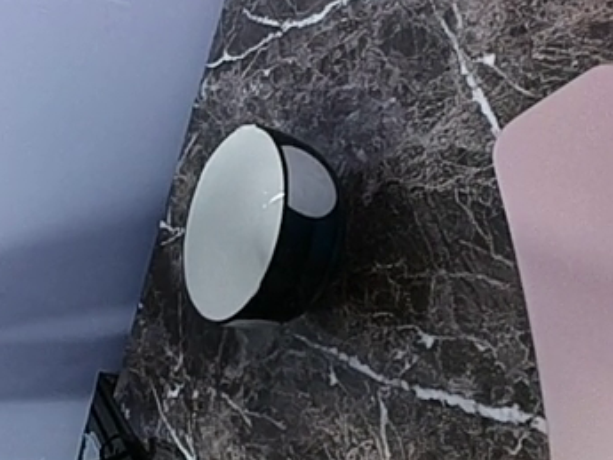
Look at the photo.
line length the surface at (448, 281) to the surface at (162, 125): 41.4cm
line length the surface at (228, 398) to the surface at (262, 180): 17.9cm
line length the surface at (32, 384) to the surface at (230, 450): 31.9cm
